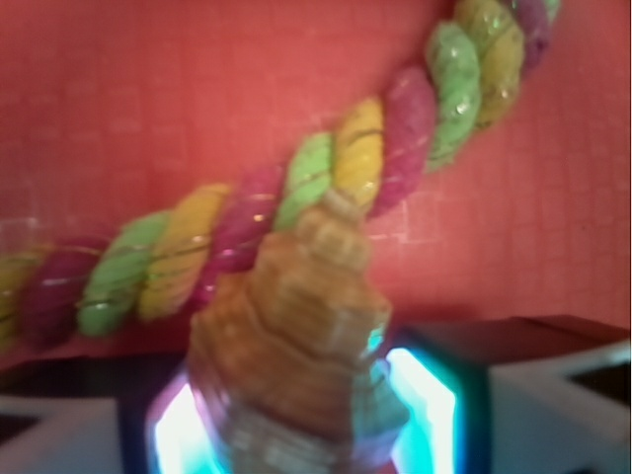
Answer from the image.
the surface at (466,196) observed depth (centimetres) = 7.0
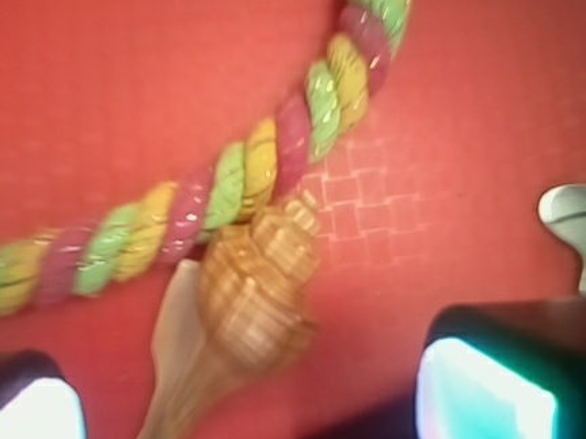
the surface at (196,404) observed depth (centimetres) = 9.7
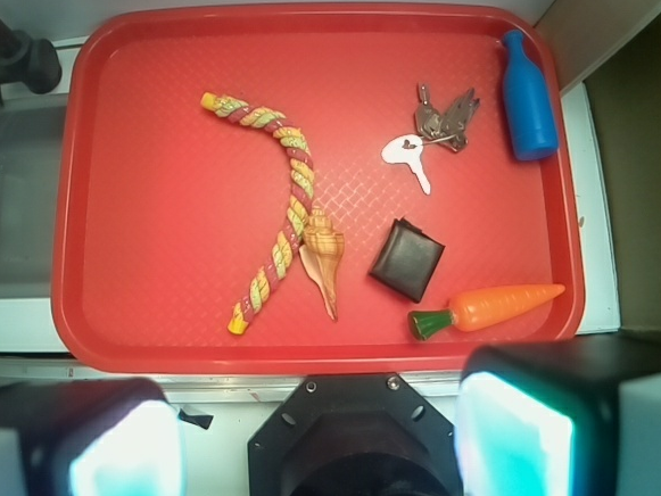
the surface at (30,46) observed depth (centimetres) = 28.3
